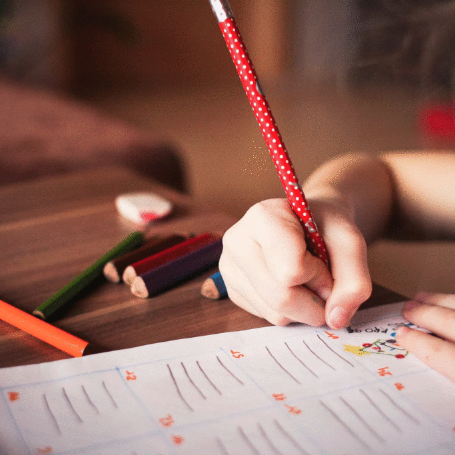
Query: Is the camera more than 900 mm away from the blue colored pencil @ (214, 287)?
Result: No
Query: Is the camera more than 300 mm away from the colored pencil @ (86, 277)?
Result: Yes
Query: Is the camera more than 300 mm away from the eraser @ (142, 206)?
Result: Yes
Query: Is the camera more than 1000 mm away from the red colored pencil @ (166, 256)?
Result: No
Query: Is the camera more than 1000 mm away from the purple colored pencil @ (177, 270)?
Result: No
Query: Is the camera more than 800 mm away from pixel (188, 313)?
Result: No
